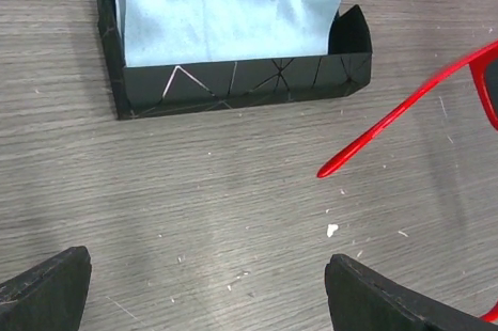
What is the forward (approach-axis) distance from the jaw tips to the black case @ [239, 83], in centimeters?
11.1 centimeters
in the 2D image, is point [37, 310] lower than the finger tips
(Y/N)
Y
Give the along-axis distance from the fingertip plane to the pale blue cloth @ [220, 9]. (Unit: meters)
0.156 meters
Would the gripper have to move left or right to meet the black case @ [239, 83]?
right
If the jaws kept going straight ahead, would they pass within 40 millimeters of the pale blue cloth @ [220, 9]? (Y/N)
Y
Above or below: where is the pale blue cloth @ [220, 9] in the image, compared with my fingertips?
above
